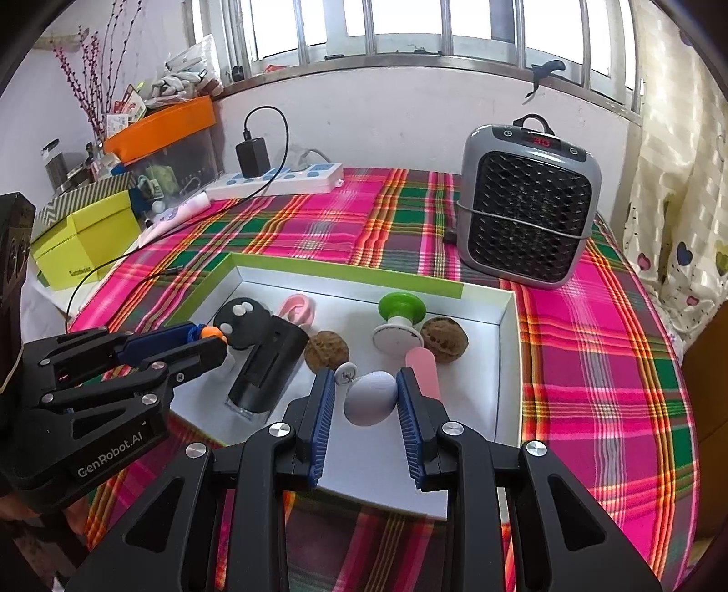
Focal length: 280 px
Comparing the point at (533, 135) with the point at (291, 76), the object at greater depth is the point at (291, 76).
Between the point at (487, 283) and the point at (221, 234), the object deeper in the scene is the point at (221, 234).
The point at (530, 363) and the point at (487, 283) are 8 cm apart.
